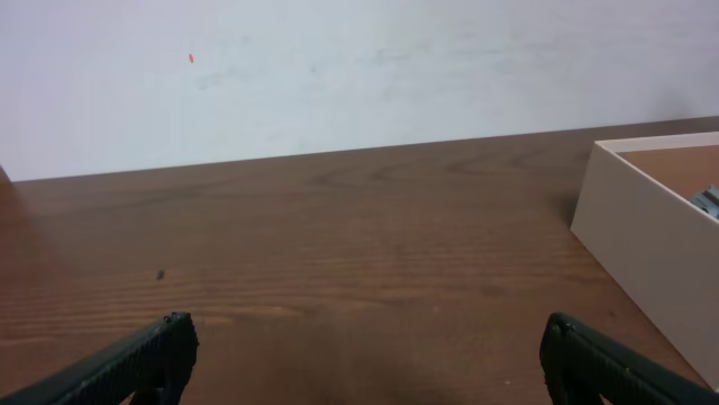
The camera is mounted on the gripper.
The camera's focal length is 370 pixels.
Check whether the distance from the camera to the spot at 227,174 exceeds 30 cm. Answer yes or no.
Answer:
yes
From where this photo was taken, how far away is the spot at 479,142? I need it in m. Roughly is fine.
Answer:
approx. 0.60 m
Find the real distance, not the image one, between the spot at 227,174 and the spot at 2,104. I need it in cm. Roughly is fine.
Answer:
approx. 34 cm
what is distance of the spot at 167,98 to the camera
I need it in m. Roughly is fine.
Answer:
approx. 0.55 m
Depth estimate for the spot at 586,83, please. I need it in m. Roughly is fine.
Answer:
approx. 0.58 m
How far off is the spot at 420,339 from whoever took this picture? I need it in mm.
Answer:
approx. 288 mm
